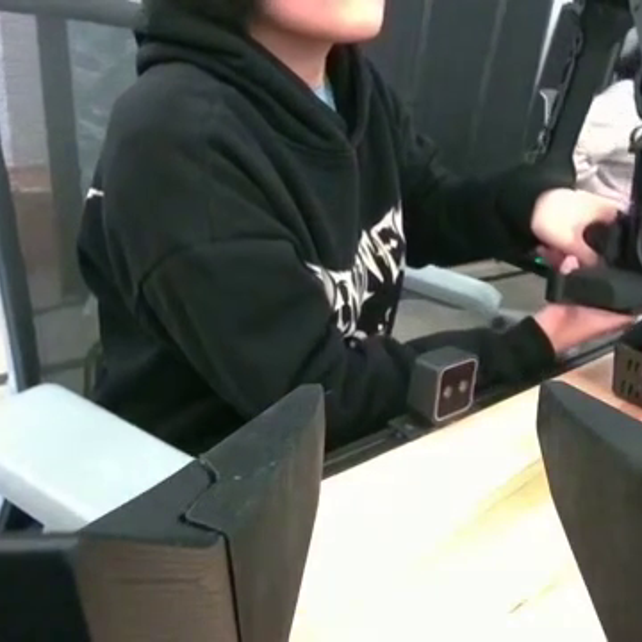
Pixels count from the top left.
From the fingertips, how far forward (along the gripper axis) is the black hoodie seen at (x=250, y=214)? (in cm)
Close to 31.4 cm.
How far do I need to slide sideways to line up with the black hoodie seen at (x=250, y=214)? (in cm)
11.0 cm left.
